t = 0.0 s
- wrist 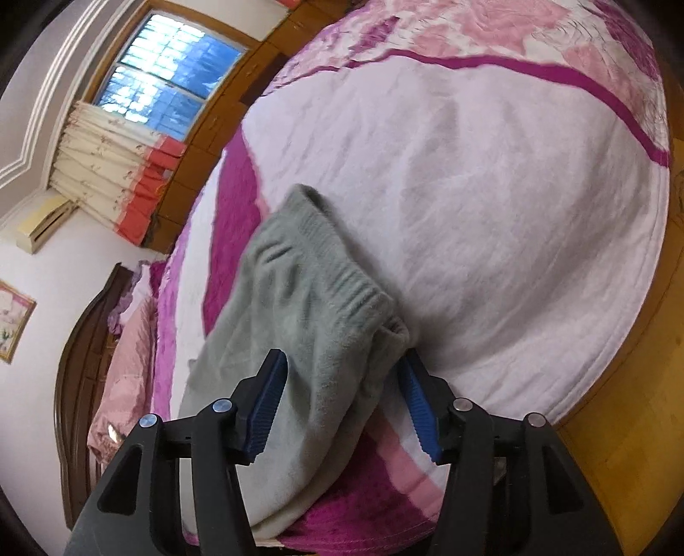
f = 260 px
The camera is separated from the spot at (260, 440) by 0.075m.
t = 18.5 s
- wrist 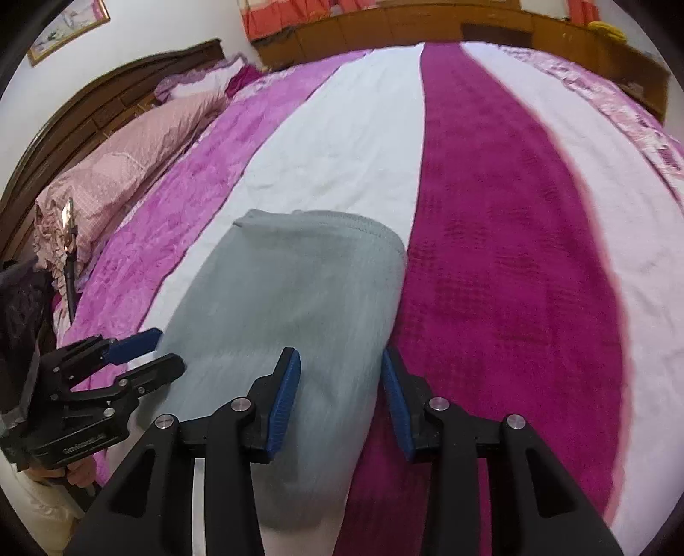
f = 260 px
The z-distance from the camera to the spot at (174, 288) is 0.265m.
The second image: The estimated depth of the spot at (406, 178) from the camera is 0.246m.
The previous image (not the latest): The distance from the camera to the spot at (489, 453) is 0.051m.
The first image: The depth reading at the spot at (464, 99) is 0.110m.
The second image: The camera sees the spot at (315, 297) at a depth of 0.150m.
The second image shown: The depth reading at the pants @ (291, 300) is 0.157m.
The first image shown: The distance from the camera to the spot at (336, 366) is 0.093m.
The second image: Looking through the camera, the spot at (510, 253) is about 0.168m away.
